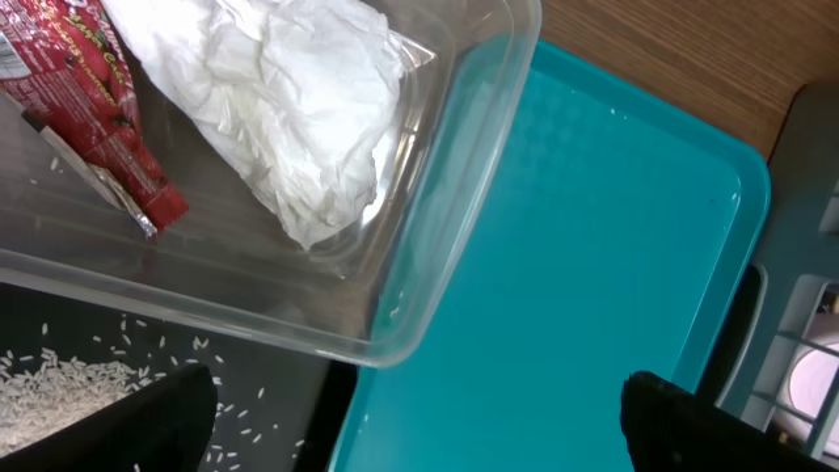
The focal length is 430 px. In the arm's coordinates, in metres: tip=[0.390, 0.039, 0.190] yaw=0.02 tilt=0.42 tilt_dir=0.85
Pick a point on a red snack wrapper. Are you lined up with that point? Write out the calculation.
Red snack wrapper: pixel (66, 76)
Going straight down, the gripper lands at: (335, 245)
Gap right in the image ≈ -0.123 m
Gap up in the image ≈ 0.090 m
Image right, in the arm's axes = (cos(yaw), sin(yaw)) = (cos(0.02), sin(0.02)) = (1.000, 0.020)
Image up, in the arm's axes = (-sin(yaw), cos(yaw)) = (-0.020, 1.000)
Move = gap right × image right + gap up × image up = -0.123 × (1.000, 0.020) + 0.090 × (-0.020, 1.000) = (-0.125, 0.088) m
New position = tip + move = (0.390, 0.039) + (-0.125, 0.088) = (0.265, 0.127) m
Length of the move = √((-0.125)² + 0.088²) = 0.153 m
Lined up (within 0.02 m)? 0.153 ≥ 0.02, so no
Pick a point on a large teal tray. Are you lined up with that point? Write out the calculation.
Large teal tray: pixel (595, 277)
Going straight down, the gripper lands at: (335, 245)
Gap right in the image ≈ 0.206 m
Gap up in the image ≈ -0.034 m
Image right, in the arm's axes = (cos(yaw), sin(yaw)) = (cos(0.02), sin(0.02)) = (1.000, 0.020)
Image up, in the arm's axes = (-sin(yaw), cos(yaw)) = (-0.020, 1.000)
Move = gap right × image right + gap up × image up = 0.206 × (1.000, 0.020) + (-0.034) × (-0.020, 1.000) = (0.207, -0.030) m
New position = tip + move = (0.390, 0.039) + (0.207, -0.030) = (0.597, 0.009) m
Length of the move = √(0.207² + (-0.030)²) = 0.209 m
Lined up (within 0.02 m)? 0.209 ≥ 0.02, so no
